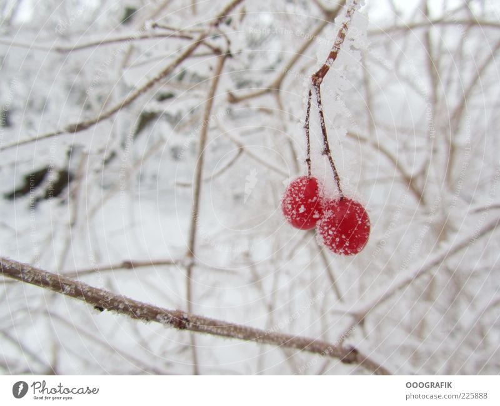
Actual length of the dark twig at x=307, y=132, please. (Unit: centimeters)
Physically, the dark twig at x=307, y=132 is about 1.4 cm in length.
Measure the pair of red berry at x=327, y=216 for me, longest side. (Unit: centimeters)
The overall length of the pair of red berry at x=327, y=216 works out to 1.7 cm.
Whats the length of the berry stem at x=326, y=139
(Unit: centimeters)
Judging from the image, the berry stem at x=326, y=139 is about 1.8 cm long.
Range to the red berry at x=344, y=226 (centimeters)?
The camera is separated from the red berry at x=344, y=226 by 8.0 cm.
